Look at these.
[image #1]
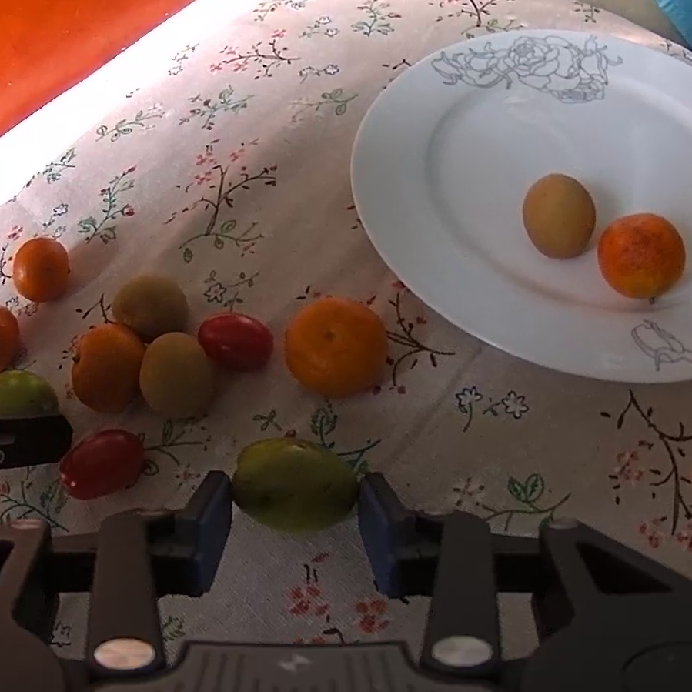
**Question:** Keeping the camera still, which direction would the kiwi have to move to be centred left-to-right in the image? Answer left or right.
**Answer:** right

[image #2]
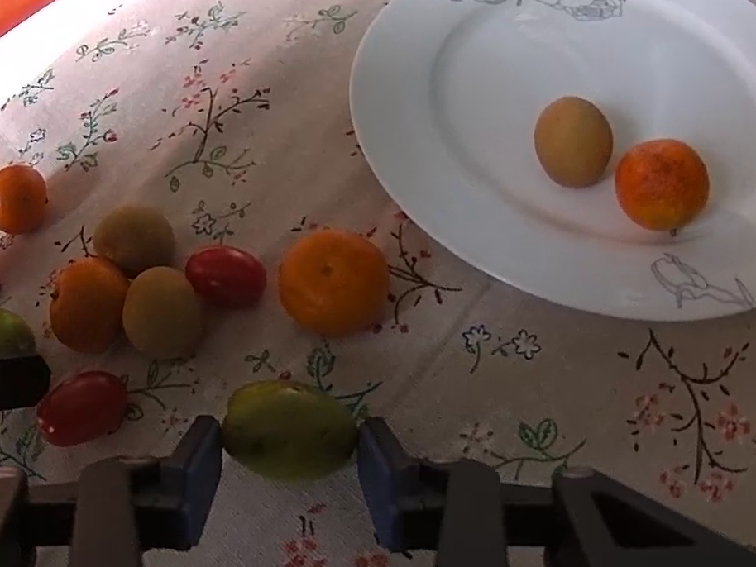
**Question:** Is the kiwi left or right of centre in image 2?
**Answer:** left

